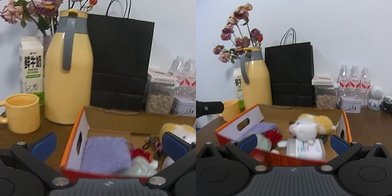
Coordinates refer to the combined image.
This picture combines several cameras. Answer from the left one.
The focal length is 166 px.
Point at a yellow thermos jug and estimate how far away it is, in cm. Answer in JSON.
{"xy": [68, 77], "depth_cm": 41.1}
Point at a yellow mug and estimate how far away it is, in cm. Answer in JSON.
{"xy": [21, 113], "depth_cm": 35.5}
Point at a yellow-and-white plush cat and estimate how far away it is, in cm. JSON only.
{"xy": [181, 130], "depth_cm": 32.6}
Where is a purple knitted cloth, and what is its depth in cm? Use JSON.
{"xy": [105, 154], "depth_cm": 31.5}
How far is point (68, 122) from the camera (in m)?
0.448
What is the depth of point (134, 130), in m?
0.441
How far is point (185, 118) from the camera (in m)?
0.431
